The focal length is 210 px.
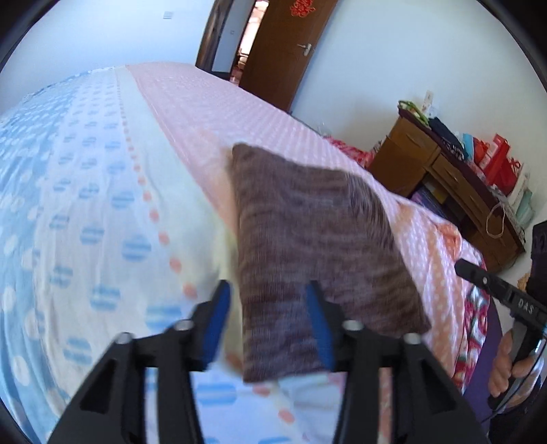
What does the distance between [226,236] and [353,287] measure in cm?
13.8

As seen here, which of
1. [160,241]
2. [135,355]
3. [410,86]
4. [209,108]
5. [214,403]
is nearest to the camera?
[135,355]

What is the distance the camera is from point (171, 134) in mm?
302

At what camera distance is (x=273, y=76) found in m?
1.903

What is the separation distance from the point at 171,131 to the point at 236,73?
4160mm

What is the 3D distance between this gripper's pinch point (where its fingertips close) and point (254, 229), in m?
0.060

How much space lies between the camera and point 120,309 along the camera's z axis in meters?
0.130

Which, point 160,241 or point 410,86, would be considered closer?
point 160,241

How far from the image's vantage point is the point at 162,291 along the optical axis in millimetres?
154

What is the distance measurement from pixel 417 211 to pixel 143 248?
50.1cm

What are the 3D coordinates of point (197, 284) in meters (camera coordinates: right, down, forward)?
(-0.060, 0.044, 0.168)

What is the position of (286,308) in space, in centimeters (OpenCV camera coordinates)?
(1.4, 5.6, 14.8)

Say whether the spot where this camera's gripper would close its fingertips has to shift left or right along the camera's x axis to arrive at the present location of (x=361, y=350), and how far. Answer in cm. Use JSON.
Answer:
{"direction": "right", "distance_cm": 3.3}

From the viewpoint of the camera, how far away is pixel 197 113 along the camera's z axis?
0.375 meters

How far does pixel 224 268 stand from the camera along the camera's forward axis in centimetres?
18.7

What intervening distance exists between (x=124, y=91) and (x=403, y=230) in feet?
2.492

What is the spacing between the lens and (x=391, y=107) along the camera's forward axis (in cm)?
128.8

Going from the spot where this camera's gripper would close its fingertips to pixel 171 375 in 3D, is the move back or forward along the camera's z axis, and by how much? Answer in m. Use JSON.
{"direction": "back", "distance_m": 0.083}

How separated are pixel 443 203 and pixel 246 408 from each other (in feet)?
5.246

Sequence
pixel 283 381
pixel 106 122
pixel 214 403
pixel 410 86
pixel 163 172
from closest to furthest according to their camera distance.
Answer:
pixel 214 403 < pixel 283 381 < pixel 163 172 < pixel 106 122 < pixel 410 86

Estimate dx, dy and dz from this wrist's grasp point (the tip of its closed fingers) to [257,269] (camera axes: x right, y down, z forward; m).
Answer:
(-0.008, -0.007, 0.025)

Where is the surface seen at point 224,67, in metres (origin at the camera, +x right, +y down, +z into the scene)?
(-0.831, -3.159, 2.998)

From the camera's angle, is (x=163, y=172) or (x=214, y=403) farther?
(x=163, y=172)

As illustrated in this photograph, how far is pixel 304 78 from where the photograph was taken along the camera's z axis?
1.771m

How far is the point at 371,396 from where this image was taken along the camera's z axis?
40 millimetres

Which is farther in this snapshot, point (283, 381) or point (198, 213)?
point (198, 213)

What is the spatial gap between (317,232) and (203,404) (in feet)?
0.636
